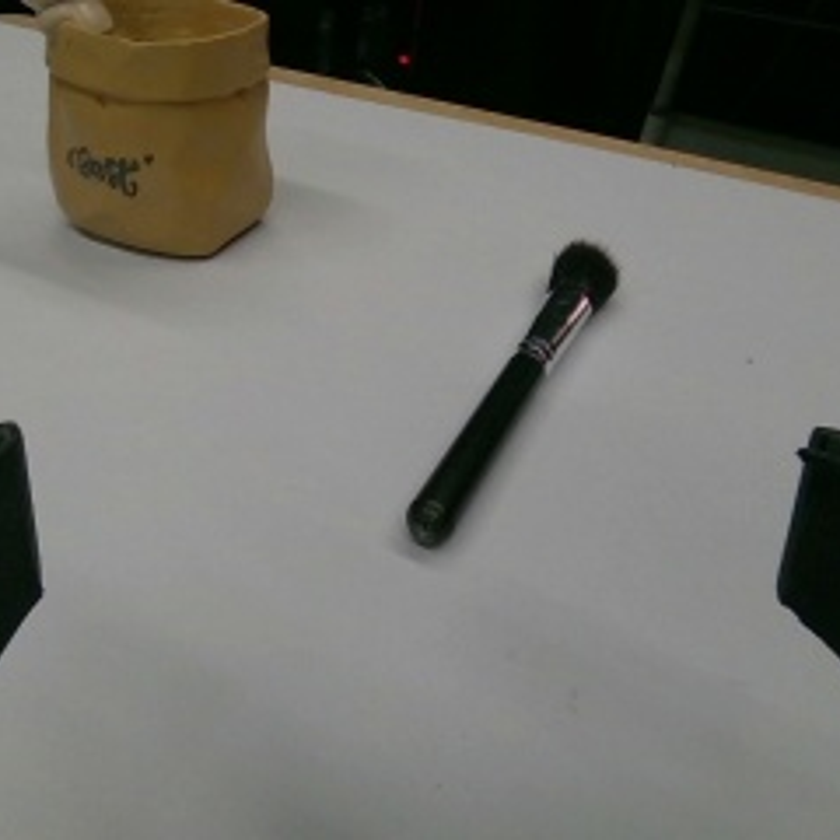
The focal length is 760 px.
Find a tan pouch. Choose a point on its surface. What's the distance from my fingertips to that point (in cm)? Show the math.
Where the fingertips would meet: pixel (398, 463), depth ≈ 11.2 cm
Tan pouch: pixel (159, 134), depth ≈ 25.4 cm
Forward = object depth - fingertip depth = 25.4 - 11.2 = 14.2 cm
Right of the fingertips ≈ -6.9 cm
Down from the fingertips ≈ -10.2 cm
Distance = sqrt(forward^2 + right^2 + down^2) = sqrt(14.2^2 + (-6.9)^2 + (-10.2)^2) = 18.8 cm
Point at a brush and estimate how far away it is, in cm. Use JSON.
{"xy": [509, 404], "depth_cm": 20.5}
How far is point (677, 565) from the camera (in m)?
0.18
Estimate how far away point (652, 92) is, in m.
1.52
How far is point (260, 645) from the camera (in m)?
0.15
